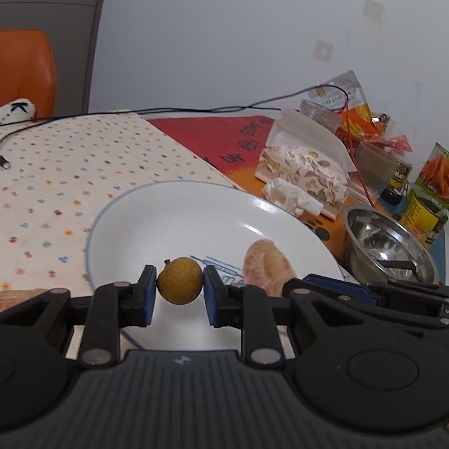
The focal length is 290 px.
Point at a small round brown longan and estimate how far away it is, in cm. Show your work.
Pixel: (179, 280)
Edges: (180, 257), (180, 305)
Size in the image = 305 - 257 = 48 px
True size ≈ 2.6 cm
Distance from the camera = focal length * true size / size in the image = 290 * 2.6 / 48 = 15.7 cm
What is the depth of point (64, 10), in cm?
127.0
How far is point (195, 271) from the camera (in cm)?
14.9
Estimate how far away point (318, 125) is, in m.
0.345
